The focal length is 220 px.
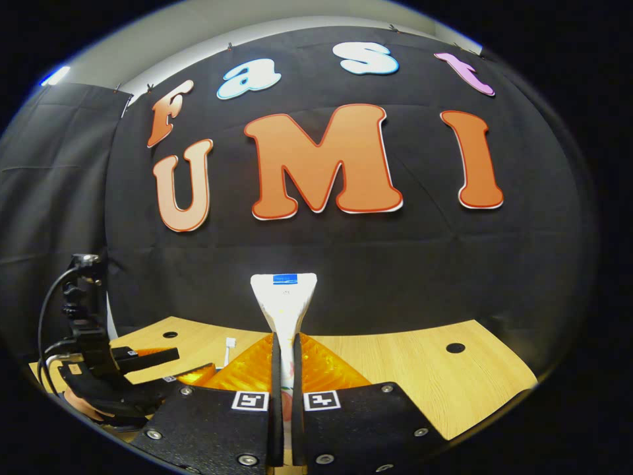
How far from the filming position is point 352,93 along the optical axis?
40.7 cm

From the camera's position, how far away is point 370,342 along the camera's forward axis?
47.9cm

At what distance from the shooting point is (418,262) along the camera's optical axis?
17.80 inches

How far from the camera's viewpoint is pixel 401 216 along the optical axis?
43.9cm

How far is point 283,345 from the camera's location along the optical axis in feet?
0.382

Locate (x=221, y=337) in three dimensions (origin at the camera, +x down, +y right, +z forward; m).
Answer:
(0.338, -0.272, 0.513)

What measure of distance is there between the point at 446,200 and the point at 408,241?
0.142 meters

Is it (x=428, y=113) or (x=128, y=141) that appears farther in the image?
(x=128, y=141)

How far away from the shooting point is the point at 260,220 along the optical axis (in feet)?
1.657

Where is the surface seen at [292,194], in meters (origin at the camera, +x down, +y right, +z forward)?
(-0.111, -0.053, 0.475)

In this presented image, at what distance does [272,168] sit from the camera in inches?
18.56

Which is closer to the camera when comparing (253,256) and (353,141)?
(353,141)

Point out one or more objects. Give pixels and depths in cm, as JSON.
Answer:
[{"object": "white toothpaste tube", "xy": [283, 300], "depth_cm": 14.4}]

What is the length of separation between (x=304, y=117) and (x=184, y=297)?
28.59 inches

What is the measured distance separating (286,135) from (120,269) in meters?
0.815

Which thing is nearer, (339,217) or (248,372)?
(248,372)

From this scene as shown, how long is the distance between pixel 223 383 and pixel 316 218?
43.1 centimetres

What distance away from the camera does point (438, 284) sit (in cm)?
45.2
